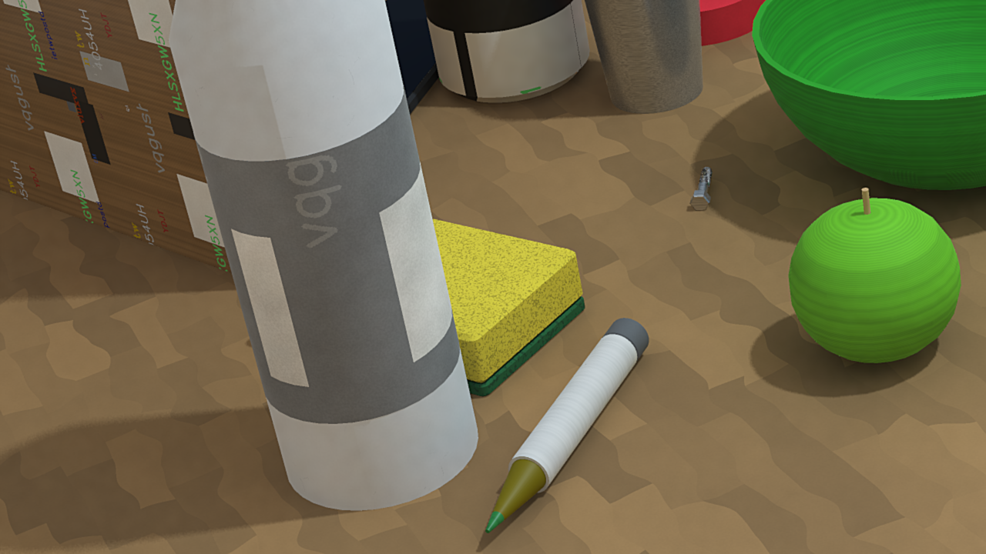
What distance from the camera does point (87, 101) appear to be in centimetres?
100.7

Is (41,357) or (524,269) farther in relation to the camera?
(41,357)

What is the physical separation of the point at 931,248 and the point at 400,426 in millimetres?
208

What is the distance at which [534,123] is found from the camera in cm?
107.2

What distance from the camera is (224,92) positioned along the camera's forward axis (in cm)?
73.7

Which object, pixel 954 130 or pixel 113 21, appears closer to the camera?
pixel 954 130

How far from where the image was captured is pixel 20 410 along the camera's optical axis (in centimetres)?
92.5

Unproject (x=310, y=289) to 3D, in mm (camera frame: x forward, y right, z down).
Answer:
(772, -64, 4)

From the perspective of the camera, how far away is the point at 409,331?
791mm

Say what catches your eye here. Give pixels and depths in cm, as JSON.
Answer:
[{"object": "bolt", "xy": [702, 191], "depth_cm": 96.8}]

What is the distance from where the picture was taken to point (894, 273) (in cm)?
80.8

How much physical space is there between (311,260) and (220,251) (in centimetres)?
23.4

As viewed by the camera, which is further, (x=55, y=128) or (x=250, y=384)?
(x=55, y=128)

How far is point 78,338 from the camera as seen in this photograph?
969mm

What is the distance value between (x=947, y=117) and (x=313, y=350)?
0.914 ft

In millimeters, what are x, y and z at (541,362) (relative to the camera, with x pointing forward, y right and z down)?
(887, 19, 34)

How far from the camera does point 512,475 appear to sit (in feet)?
2.623

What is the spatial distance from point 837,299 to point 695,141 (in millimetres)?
227
